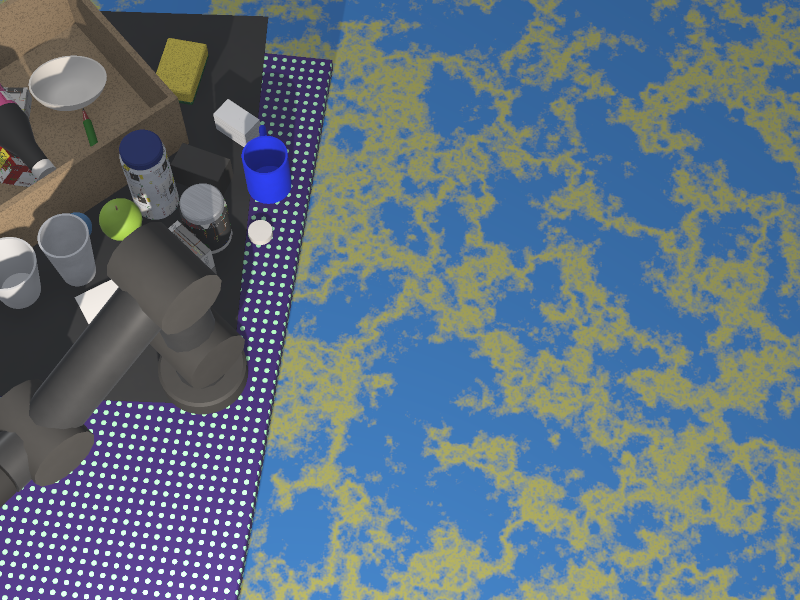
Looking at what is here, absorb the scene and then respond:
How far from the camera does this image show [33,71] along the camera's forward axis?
2.168 meters

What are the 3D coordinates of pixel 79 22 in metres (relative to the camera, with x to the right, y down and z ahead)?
(-0.494, -0.428, 2.180)

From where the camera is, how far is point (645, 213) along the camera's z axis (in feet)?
9.292

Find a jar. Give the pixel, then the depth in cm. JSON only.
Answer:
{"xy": [206, 216], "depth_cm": 194.5}

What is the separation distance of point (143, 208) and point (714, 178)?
51.83 inches

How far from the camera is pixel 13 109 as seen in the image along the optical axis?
6.540 ft

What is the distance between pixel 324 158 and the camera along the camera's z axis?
289.0 cm

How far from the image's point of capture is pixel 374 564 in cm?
251.8

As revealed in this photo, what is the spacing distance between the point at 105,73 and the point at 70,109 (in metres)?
0.082

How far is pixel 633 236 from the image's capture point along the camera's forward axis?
9.217 ft

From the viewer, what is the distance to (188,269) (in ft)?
5.329

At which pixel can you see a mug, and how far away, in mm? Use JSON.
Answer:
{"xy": [266, 168], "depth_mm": 2090}

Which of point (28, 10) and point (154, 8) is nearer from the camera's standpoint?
point (28, 10)

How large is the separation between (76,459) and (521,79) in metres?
1.519

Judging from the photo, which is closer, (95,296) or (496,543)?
(95,296)

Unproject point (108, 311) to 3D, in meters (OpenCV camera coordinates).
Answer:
(-0.344, 0.014, 1.667)

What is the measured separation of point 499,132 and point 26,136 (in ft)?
3.898

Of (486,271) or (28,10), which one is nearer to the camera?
(28,10)

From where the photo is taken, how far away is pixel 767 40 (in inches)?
118.82
